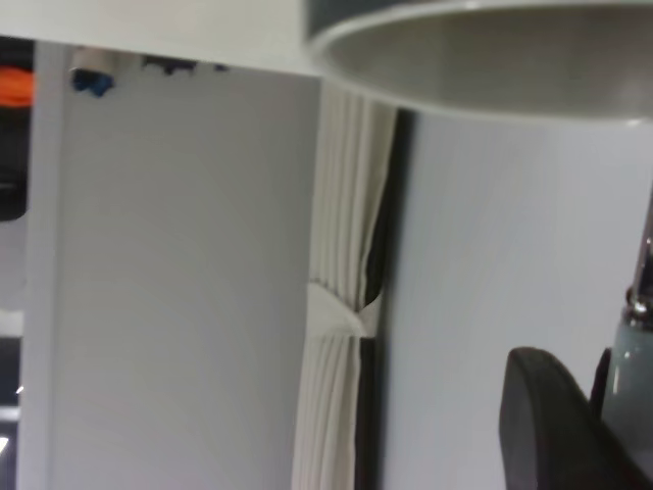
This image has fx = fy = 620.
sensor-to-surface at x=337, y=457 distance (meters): 1.25
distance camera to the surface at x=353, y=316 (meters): 1.22
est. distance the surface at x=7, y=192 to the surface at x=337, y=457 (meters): 2.50
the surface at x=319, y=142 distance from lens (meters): 1.30
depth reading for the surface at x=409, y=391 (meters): 1.10
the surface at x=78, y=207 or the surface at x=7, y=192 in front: surface at x=78, y=207
